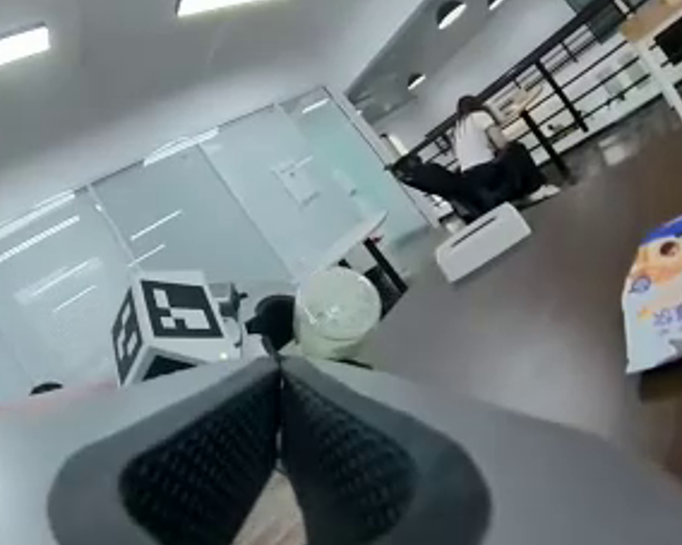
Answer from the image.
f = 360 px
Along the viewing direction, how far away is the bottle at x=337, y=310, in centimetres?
28.0 centimetres
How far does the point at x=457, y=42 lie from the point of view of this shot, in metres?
5.397 metres
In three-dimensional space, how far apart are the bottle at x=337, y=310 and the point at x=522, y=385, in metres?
0.314 metres
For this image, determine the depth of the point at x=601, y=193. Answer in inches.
27.5 inches
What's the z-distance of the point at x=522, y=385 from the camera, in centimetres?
45.7 centimetres
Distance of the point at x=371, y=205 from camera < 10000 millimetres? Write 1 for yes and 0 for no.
1
